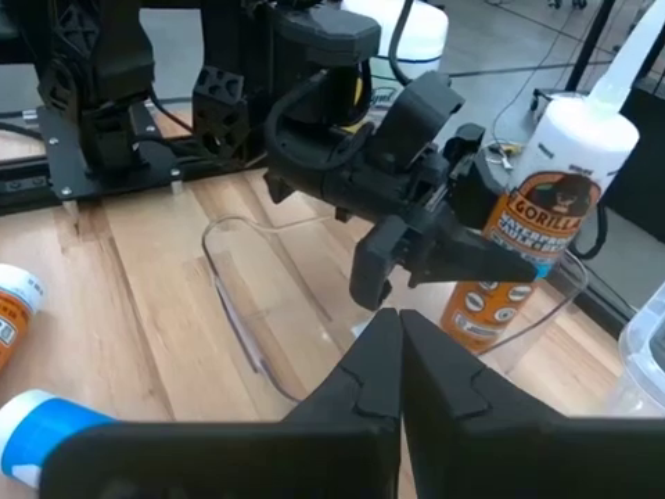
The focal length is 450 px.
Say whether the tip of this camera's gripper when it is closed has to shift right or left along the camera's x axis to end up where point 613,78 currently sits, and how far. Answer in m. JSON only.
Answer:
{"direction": "right", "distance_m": 0.125}

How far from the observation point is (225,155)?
1.169 feet

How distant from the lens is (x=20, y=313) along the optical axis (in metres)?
0.341

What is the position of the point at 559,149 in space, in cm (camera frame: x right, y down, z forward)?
(12.3, -5.4, 23.6)

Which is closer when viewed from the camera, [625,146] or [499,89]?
[625,146]

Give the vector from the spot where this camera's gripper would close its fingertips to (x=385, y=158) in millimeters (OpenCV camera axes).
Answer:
(17, -76, 174)

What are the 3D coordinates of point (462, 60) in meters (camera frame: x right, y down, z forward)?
(1.072, -1.562, 3.651)

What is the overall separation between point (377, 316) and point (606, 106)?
8.15 inches

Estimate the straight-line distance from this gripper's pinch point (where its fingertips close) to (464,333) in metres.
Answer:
0.252

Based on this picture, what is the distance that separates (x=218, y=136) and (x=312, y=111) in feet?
0.297

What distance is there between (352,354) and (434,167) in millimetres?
241

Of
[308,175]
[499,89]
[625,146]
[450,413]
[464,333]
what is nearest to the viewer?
[450,413]

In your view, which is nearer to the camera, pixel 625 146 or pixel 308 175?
pixel 625 146

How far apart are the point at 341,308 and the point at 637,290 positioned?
1.818 m

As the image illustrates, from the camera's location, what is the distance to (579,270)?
465 millimetres

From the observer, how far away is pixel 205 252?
45.5 cm

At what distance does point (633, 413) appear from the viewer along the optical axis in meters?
0.231

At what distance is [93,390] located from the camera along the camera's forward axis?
335 mm

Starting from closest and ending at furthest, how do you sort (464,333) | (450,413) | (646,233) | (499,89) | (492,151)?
1. (450,413)
2. (464,333)
3. (646,233)
4. (492,151)
5. (499,89)

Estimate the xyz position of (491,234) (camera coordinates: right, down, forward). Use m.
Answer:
(0.105, -0.010, 0.291)

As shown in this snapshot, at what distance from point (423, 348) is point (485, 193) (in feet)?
0.867

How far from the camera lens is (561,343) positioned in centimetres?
41.3

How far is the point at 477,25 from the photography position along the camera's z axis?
4.486 meters

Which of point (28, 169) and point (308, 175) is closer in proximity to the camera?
point (308, 175)

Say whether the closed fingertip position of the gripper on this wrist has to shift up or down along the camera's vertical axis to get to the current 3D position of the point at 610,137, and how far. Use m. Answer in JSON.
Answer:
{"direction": "up", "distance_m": 0.078}

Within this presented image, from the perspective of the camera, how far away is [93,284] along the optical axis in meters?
0.409

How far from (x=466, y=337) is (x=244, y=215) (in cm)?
27.9
